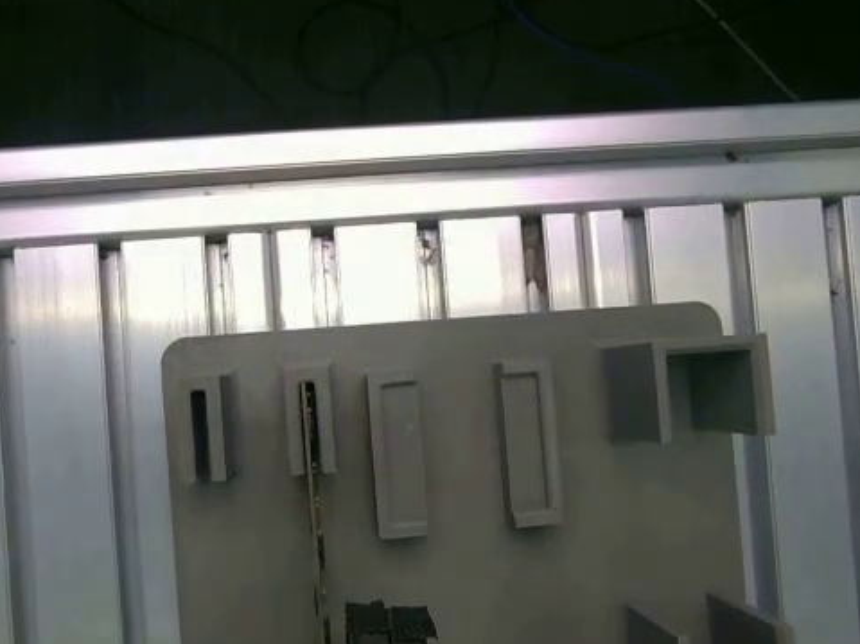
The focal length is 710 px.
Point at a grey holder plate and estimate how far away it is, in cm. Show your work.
Pixel: (487, 501)
Opposite edges: (177, 555), (736, 517)
Size in pixels = sqrt((736 - 177)**2 + (555 - 517)**2) = 560 px
Physical size ~ 20.6 cm
Distance = focal length * physical size / size in pixels = 710 * 20.6 / 560 = 26.1 cm
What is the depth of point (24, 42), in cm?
109.9
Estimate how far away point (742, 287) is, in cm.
27.4
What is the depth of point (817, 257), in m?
0.27
